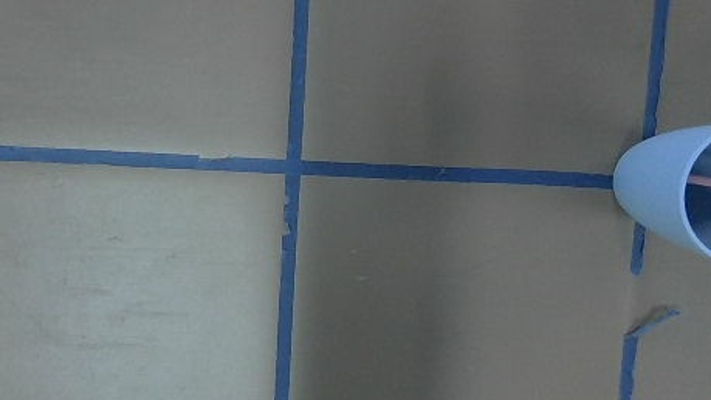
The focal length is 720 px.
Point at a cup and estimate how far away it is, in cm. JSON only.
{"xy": [704, 196], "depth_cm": 47.8}
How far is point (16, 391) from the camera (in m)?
0.495
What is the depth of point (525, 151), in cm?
48.5
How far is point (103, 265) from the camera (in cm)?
48.7
